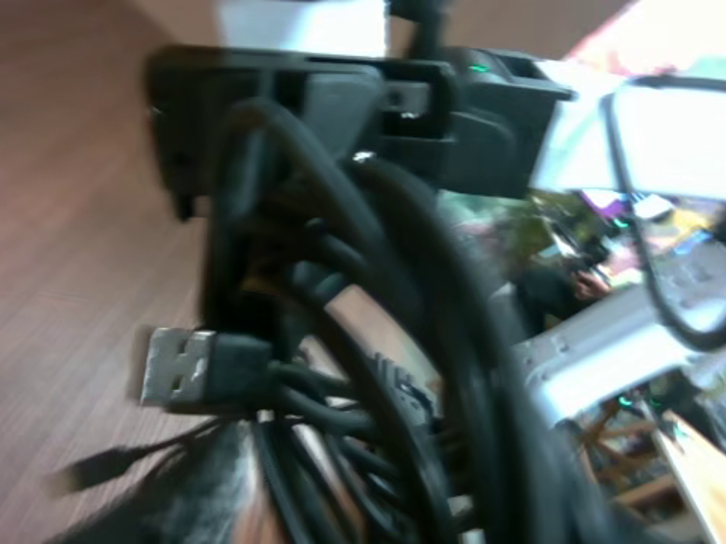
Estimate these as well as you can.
closer one (the spot at (108, 228), the spot at (536, 147)): the spot at (536, 147)
estimated depth of the spot at (65, 321): 36 centimetres
camera-to-spot at (634, 469) distance: 223 centimetres
the spot at (200, 132) depth from viewpoint: 15 centimetres
